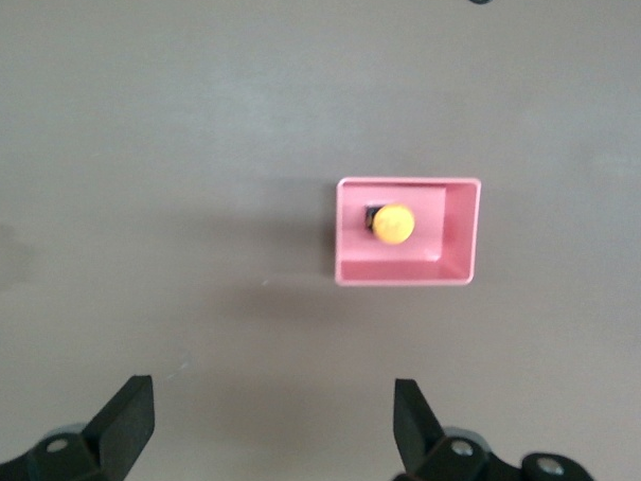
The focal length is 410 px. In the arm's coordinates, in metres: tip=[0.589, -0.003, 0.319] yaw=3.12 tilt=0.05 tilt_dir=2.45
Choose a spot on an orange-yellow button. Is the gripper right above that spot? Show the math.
Orange-yellow button: pixel (392, 227)
Where the gripper would land: (280, 250)
Offset right in the picture ≈ 0.109 m
Offset up in the picture ≈ 0.035 m
Picture right, in the arm's axes = (cos(yaw), sin(yaw)) = (cos(3.12), sin(3.12)) = (-1.000, 0.022)
Picture up, in the arm's axes = (-sin(yaw), cos(yaw)) = (-0.022, -1.000)
Move = offset right * picture right + offset up * picture up = 0.109 * (-1.000, 0.022) + 0.035 * (-0.022, -1.000) = (-0.110, -0.033) m
Target = tip + move = (0.589, -0.003) + (-0.110, -0.033) = (0.479, -0.036) m
Distance to move = sqrt((-0.110)^2 + (-0.033)^2) = 0.115 m
Lined up (within 0.02 m)? 0.115 >= 0.02, so no
